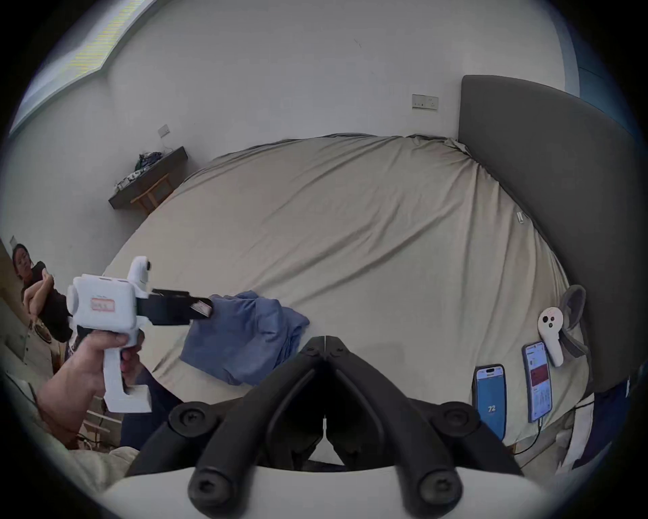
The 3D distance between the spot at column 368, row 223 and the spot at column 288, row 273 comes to 24 centimetres.
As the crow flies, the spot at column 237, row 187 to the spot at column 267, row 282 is 61 centimetres.
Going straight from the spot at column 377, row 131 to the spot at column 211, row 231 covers 118 centimetres.
